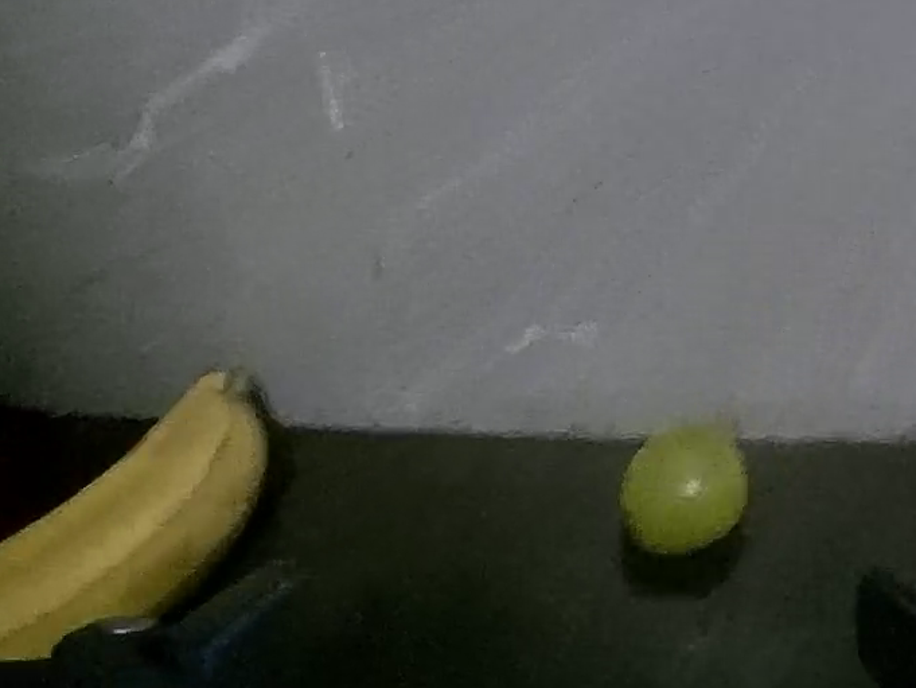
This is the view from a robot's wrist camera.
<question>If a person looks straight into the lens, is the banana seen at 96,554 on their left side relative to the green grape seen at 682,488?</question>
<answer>No</answer>
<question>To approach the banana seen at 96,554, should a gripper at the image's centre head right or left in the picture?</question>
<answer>Left</answer>
